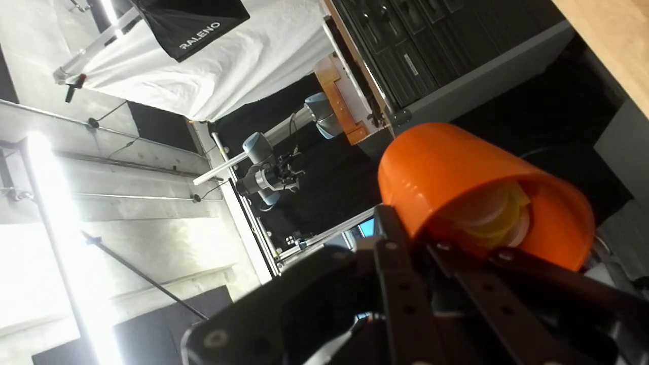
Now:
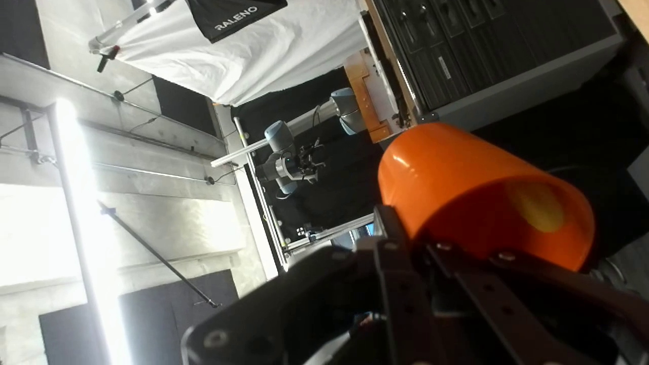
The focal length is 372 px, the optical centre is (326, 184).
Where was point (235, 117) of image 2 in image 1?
[213, 133]
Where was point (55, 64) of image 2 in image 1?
[24, 98]
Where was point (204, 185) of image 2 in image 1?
[190, 204]
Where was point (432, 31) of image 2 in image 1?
[394, 30]
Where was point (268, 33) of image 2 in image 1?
[237, 46]
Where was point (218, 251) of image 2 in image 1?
[211, 268]
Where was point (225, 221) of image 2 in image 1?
[215, 237]
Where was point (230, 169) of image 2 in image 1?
[216, 184]
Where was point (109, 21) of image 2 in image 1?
[75, 48]
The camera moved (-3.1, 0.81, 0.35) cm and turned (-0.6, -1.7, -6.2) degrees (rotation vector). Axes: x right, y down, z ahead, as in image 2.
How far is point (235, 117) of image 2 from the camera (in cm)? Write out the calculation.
Match in image 1: (213, 133)
Lens distortion: small
Without the rotation = (213, 133) rotated by (0.6, 1.7, 6.2) degrees = (231, 118)
Shift in x = 231 - 235 = -4 px, too small to triangulate
Depth by eye: about 293.9 cm
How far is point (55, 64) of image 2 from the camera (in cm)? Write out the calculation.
Match in image 1: (24, 98)
Lens distortion: small
Without the rotation = (24, 98) rotated by (0.6, 1.7, 6.2) degrees = (52, 65)
Shift in x = 52 - 55 = -3 px, too small to triangulate
Depth by eye: about 339.9 cm
